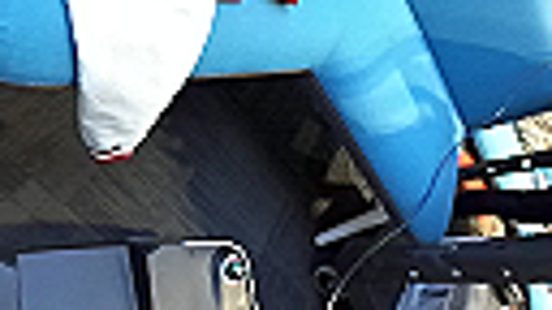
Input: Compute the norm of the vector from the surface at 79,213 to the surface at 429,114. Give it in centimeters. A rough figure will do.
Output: 89
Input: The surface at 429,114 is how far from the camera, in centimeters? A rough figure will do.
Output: 104
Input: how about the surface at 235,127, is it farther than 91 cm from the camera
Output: yes
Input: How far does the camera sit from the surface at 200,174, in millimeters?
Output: 1079
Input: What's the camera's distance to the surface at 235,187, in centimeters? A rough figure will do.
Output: 116
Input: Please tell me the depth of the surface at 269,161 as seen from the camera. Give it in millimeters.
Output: 1306
